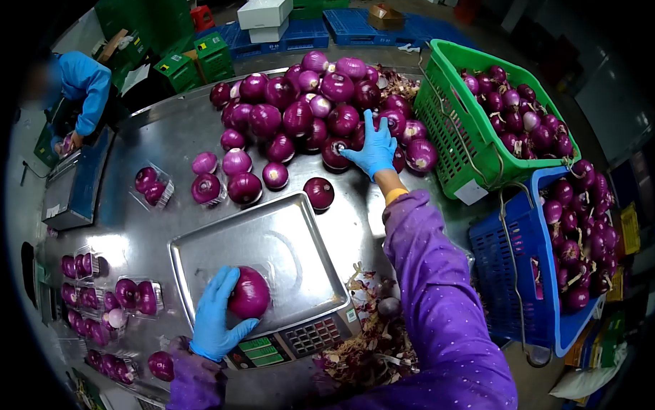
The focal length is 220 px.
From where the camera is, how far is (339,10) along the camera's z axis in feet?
7.60

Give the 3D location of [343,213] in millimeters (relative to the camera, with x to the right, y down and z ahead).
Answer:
(42, 22, 570)

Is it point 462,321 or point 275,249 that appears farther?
point 275,249

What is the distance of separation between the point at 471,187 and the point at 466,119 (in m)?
0.16

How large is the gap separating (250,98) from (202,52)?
1.11 meters

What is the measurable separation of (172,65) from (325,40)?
1.66 meters

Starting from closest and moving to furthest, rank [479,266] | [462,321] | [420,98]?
1. [462,321]
2. [479,266]
3. [420,98]

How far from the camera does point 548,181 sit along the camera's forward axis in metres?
0.37

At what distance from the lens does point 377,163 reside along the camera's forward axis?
1.453ft

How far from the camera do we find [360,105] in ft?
1.85

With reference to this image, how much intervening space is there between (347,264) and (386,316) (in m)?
0.16

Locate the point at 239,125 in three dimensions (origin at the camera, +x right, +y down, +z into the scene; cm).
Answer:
(-24.1, -21.3, 54.1)

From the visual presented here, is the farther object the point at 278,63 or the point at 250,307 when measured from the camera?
the point at 278,63

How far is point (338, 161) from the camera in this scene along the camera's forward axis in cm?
58.1

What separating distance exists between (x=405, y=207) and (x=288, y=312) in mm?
283

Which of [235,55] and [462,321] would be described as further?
[235,55]

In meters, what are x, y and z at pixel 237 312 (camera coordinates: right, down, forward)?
(-0.149, 0.175, 0.310)

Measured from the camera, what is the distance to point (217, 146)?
59.9 centimetres

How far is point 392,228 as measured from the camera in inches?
14.17

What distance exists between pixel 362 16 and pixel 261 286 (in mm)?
3538

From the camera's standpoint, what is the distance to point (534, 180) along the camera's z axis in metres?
0.29

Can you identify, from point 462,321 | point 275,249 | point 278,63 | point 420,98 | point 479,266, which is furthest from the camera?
point 278,63

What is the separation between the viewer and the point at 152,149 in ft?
2.05
